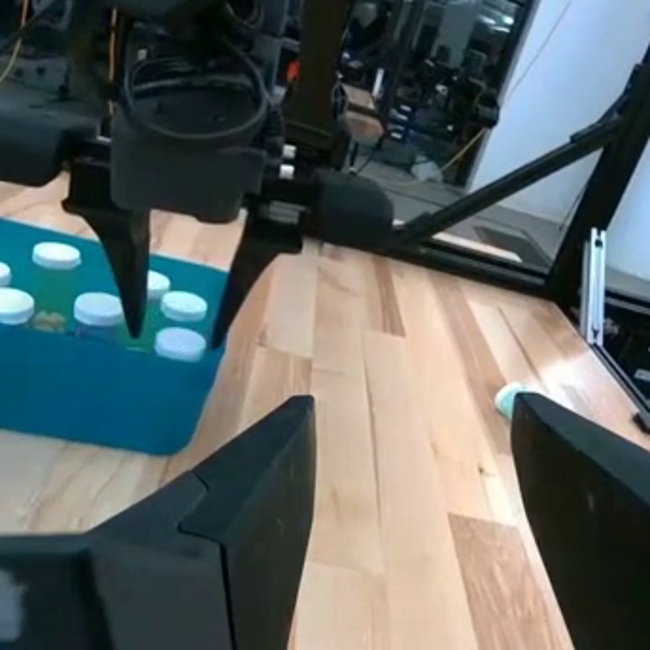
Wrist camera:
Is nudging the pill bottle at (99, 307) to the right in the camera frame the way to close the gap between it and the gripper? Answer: yes
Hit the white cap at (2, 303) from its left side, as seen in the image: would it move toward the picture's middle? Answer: yes
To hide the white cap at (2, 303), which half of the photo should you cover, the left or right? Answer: left
